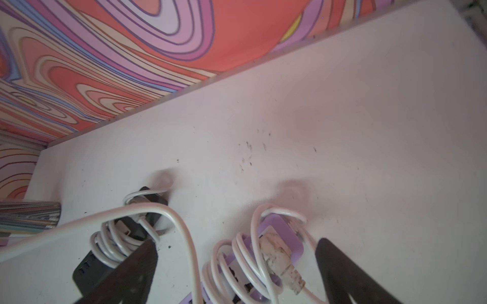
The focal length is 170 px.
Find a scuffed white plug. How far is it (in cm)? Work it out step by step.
Pixel: (274, 249)
Edges: (267, 267), (290, 257)
Apparent span = √((290 - 267)² + (267 - 257)²) = 25 px
True span ≈ 2.3 cm
Distance = focal length · true span / apparent span = 170 · 2.3 / 25 = 15.6 cm
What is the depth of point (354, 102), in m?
0.244
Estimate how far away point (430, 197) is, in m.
0.183
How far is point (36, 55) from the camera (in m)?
0.355
